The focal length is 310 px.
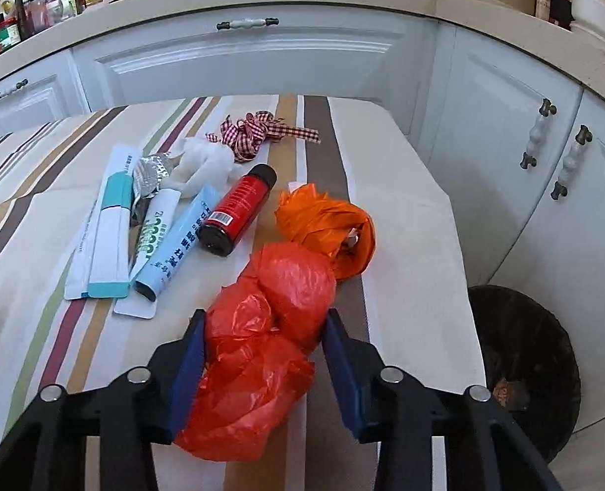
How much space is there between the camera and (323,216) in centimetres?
14.3

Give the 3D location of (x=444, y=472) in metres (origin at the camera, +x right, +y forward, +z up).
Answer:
(0.065, 0.094, -0.097)

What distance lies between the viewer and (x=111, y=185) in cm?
17.0

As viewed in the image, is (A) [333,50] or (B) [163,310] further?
(A) [333,50]

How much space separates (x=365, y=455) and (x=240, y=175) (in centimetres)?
19.9

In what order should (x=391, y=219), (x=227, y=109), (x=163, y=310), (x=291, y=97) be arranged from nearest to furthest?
(x=163, y=310) → (x=391, y=219) → (x=227, y=109) → (x=291, y=97)

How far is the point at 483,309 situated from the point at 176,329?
411 millimetres

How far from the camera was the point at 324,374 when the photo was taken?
128 millimetres

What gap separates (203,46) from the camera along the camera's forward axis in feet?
1.620

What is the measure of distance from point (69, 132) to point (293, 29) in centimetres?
45.5

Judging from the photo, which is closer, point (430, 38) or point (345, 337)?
point (345, 337)

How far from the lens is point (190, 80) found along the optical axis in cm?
54.0

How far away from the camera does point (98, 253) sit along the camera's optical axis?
0.476ft

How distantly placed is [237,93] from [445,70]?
46.8cm

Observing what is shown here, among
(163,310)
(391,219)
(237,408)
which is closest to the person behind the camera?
(237,408)

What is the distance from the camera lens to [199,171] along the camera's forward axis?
191 mm

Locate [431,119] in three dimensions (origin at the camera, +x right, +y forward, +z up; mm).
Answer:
(323, 657, 303)

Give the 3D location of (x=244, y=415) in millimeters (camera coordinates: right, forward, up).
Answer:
(-17, 84, -54)

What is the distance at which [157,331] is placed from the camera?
5.40 inches

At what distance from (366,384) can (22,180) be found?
0.398 meters

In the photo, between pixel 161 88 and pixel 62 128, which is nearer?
pixel 62 128

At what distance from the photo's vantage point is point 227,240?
6.37 inches

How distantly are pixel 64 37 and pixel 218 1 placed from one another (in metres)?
0.340
